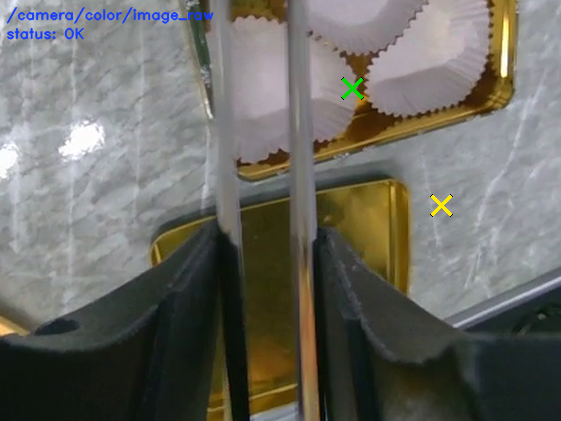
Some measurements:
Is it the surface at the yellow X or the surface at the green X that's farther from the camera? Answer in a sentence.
Between the surface at the yellow X and the surface at the green X, the greater distance from the camera belongs to the surface at the yellow X.
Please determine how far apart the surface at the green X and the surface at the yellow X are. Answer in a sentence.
The segment joining the surface at the green X and the surface at the yellow X has a length of 140 mm.
